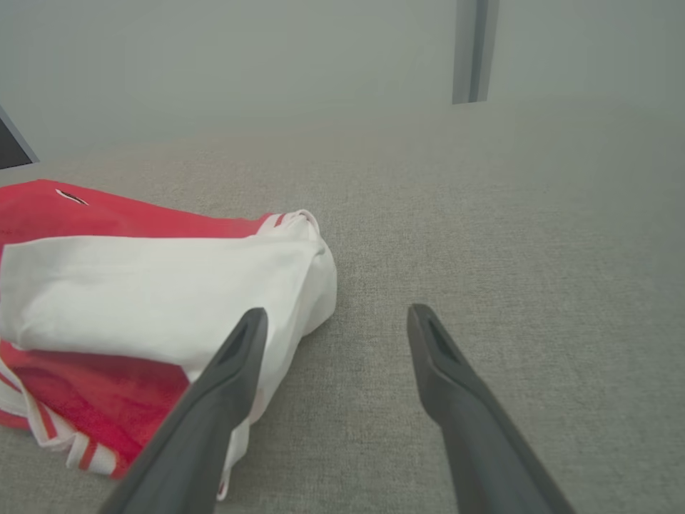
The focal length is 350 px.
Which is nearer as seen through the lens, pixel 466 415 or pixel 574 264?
pixel 466 415

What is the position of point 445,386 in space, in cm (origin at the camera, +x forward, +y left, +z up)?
(7.8, -2.3, -2.9)

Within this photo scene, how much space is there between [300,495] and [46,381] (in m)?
0.116

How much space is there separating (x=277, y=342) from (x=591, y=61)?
798mm

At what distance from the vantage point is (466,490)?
6.3cm

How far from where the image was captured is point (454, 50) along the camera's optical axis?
65.3 centimetres

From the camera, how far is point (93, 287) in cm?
12.9

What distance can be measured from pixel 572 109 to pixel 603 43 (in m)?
0.408

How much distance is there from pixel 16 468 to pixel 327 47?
713 mm

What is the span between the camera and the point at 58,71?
2.348ft

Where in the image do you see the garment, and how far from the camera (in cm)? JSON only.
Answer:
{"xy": [148, 292], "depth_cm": 12.6}

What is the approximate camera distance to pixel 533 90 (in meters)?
0.683

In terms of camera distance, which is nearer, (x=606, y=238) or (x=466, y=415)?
(x=466, y=415)

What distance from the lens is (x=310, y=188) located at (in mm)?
284

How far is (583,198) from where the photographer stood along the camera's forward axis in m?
0.241

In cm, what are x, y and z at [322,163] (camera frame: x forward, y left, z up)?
(31.8, 1.8, 8.2)

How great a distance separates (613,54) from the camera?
0.638 meters

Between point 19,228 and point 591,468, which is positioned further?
point 19,228
